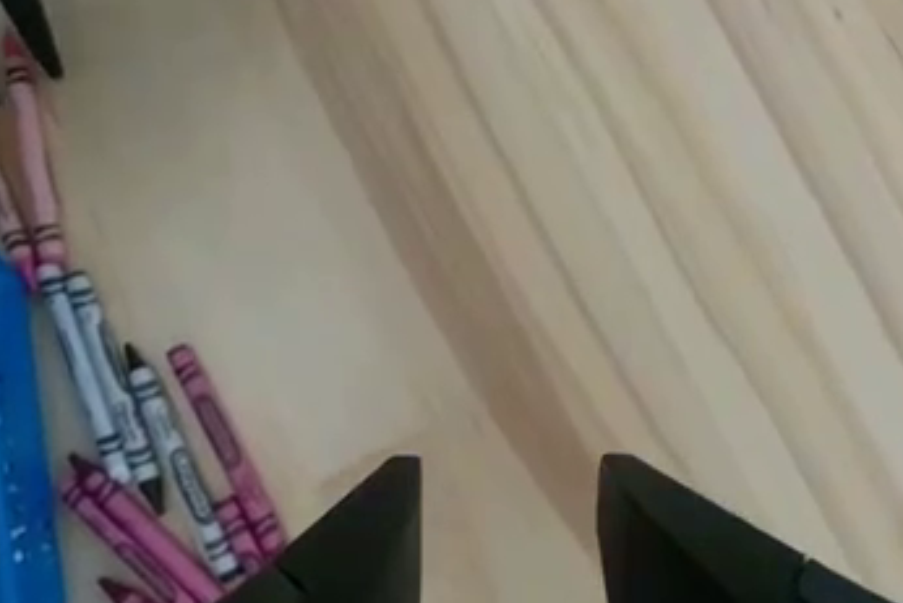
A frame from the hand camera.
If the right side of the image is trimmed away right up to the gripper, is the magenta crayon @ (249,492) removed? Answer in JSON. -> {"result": "no"}
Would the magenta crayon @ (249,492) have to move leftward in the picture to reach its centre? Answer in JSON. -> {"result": "no"}
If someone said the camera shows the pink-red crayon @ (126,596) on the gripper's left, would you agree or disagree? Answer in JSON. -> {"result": "agree"}
